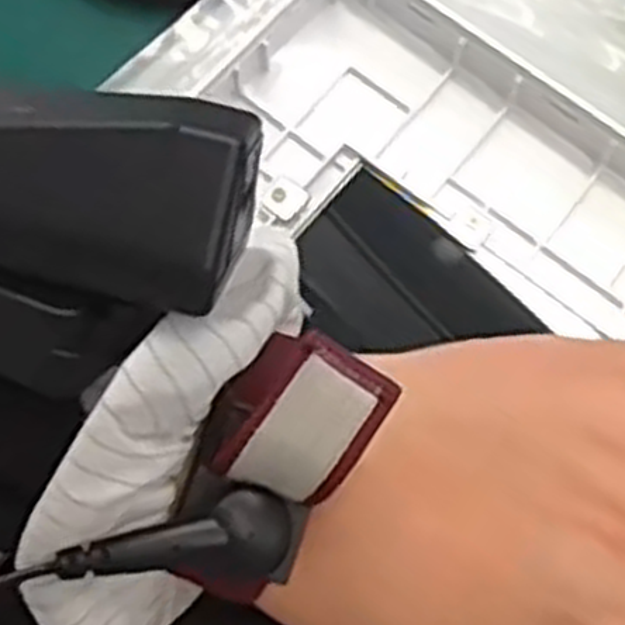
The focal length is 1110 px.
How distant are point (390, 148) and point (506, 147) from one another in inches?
1.23

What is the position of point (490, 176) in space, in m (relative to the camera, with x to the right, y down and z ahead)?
(0.048, -0.036, 0.293)

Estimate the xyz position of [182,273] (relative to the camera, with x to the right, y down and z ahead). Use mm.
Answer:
(-21, -7, 180)

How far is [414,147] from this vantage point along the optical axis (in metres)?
0.296

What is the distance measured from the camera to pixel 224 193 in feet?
0.583

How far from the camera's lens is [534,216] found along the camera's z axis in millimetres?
289

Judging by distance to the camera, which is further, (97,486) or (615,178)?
(615,178)

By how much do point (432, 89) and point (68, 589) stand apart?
16.7cm

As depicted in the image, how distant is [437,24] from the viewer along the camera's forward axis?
0.974ft

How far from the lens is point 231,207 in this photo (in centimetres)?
17.9

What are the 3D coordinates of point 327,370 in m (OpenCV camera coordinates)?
(0.003, 0.010, 0.199)

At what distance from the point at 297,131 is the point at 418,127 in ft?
0.109

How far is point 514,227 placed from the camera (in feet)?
0.944

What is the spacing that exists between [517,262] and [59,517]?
14.2 centimetres

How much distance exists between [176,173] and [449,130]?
13.8 centimetres

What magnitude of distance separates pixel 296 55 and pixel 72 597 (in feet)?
0.542

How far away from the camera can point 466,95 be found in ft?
0.982

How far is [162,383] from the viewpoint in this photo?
0.187 metres

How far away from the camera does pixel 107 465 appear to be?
0.186 metres
